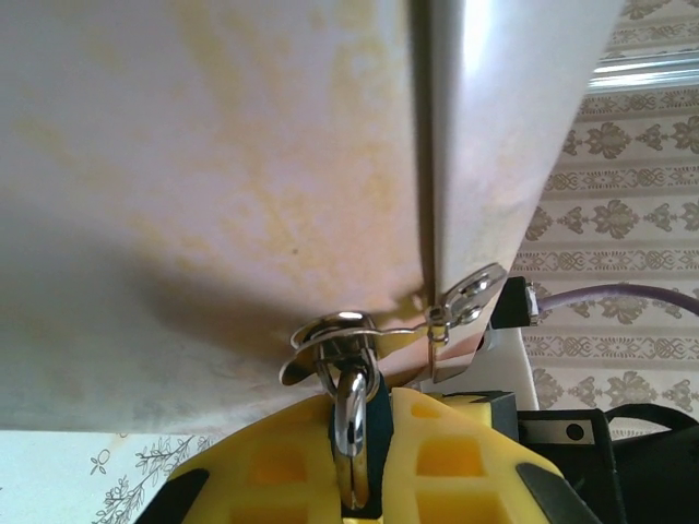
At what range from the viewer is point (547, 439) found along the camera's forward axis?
16.0 cm

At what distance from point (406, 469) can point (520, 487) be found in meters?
0.02

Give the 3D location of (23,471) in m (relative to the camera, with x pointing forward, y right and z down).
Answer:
(0.136, -0.106, 0.067)

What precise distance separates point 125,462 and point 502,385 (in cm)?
16.4

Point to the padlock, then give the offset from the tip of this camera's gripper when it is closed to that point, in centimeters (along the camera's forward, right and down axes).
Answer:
[352,420], offset (-2.6, -0.2, -0.9)

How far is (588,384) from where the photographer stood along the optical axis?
66.8 cm

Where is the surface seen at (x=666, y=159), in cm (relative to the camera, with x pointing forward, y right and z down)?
(70.8, 52.7, -17.3)

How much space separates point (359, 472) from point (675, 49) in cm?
85.9

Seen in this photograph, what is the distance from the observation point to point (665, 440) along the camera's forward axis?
0.636 feet

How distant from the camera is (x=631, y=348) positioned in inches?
26.21

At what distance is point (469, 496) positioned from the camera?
58mm

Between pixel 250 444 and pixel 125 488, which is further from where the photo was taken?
pixel 125 488

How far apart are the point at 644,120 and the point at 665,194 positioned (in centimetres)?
13.7

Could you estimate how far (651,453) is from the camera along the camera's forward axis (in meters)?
0.19

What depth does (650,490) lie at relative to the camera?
7.14 inches

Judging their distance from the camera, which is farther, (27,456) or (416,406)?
(27,456)

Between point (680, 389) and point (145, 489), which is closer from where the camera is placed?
point (145, 489)

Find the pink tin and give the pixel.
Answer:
(220, 197)

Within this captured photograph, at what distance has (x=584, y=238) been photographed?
2.330 feet
